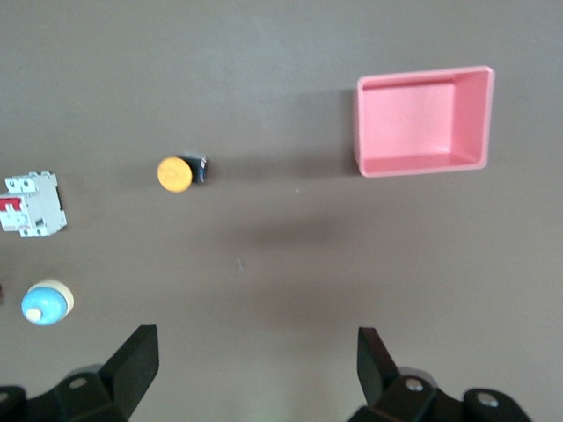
Length of the straight line joining point [502, 229] and point [383, 134] (millimetres)? A rough figure will do. Digits only.
=> 229
What's the range from the camera to point [32, 104] (millimetres)? A rough figure will do. Digits only.
=> 434
Camera distance of point [224, 207] (millimetres)? A rough figure will do. Digits only.
=> 477
Estimate the camera's range to point [179, 78]. (in millimetres) A rough figure will do. Digits only.
=> 427
For this image, determine the depth of point [146, 205]. (in millimetres) A rough figure will do. Digits only.
=> 476
How far is point [502, 229] from me, looking through this camera (millimetres)? A rough figure will do. Digits only.
=> 488
Measure the straight-line distance from point [224, 207] to point [179, 78]. (in millimetres) A rough figure will do. Digits only.
=> 176
Let me know the depth of point [383, 134]. (in millimetres) A rough figure will do. Digits only.
=> 445
